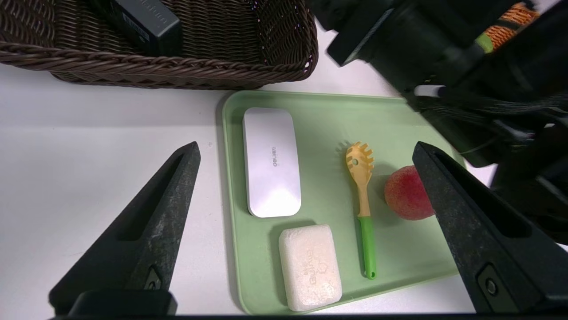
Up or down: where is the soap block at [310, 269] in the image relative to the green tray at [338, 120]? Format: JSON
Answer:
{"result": "down"}
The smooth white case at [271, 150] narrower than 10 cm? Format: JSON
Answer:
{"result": true}
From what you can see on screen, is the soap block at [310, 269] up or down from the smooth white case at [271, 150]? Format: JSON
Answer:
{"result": "down"}
